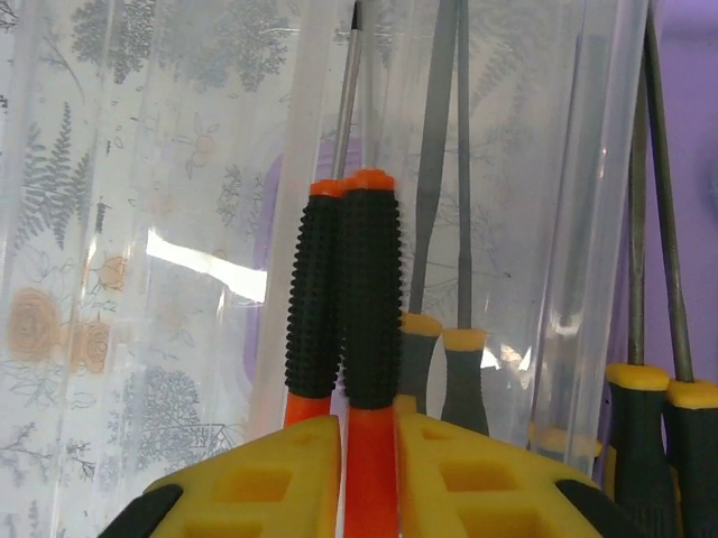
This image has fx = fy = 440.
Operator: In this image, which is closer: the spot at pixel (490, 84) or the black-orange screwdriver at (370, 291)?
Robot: The black-orange screwdriver at (370, 291).
